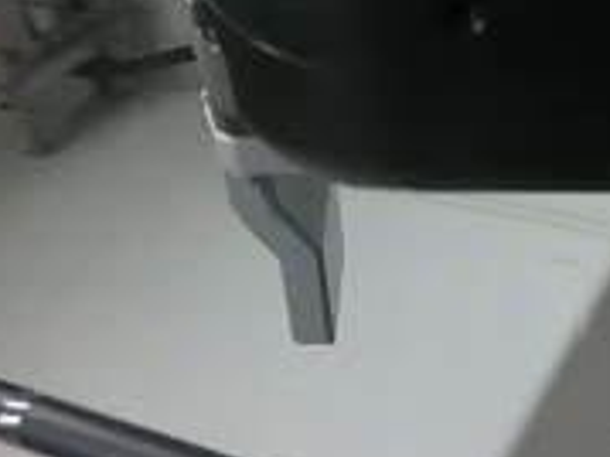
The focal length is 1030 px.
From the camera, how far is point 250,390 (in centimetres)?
153.4

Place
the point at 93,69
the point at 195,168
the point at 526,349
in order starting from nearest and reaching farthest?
the point at 526,349 → the point at 195,168 → the point at 93,69

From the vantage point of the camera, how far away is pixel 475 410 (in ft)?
4.666

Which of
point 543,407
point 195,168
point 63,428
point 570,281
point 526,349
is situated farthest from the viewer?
point 195,168

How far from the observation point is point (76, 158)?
2.154m

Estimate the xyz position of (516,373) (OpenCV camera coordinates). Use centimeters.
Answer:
(30.4, 20.9, 146.8)

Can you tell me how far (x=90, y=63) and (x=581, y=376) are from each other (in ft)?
6.295

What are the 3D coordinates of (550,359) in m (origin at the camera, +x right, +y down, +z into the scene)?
(0.356, 0.192, 1.477)

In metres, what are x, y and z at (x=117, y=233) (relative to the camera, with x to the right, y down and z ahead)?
(-0.332, 0.010, 1.920)

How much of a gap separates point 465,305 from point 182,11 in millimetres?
986

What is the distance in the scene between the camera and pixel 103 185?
205.7 centimetres

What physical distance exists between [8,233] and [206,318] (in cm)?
49.5

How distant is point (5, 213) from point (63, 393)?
1.812ft

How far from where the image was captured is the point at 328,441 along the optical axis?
1429 mm

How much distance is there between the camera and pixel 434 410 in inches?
56.52

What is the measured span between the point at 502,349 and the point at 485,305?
0.104m

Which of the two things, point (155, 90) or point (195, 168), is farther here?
point (155, 90)

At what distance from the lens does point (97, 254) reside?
6.158 ft

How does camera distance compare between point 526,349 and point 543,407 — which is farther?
point 526,349

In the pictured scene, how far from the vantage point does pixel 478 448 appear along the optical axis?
137.0 centimetres

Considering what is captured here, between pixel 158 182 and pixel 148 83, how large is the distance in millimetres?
422

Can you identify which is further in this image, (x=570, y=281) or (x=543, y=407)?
(x=570, y=281)

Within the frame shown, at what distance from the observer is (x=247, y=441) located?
1457 millimetres
